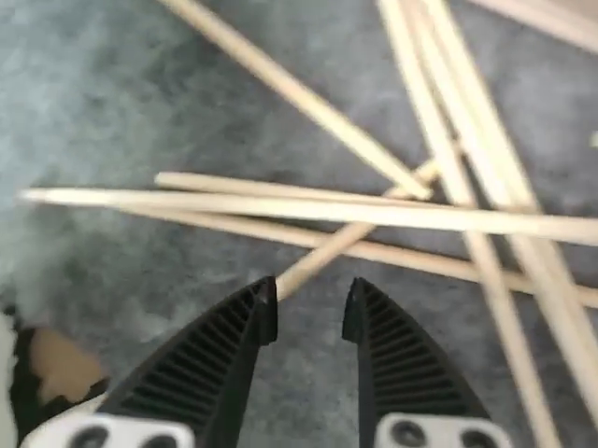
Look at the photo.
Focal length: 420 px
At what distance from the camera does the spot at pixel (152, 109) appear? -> The spot at pixel (152, 109) lies at roughly 5.8 inches from the camera.
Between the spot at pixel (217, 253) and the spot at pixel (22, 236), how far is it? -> From the spot at pixel (22, 236) to the spot at pixel (217, 253) it is 3.2 inches.
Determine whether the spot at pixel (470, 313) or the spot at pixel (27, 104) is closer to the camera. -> From the camera's viewpoint, the closer of the spot at pixel (470, 313) and the spot at pixel (27, 104) is the spot at pixel (470, 313).
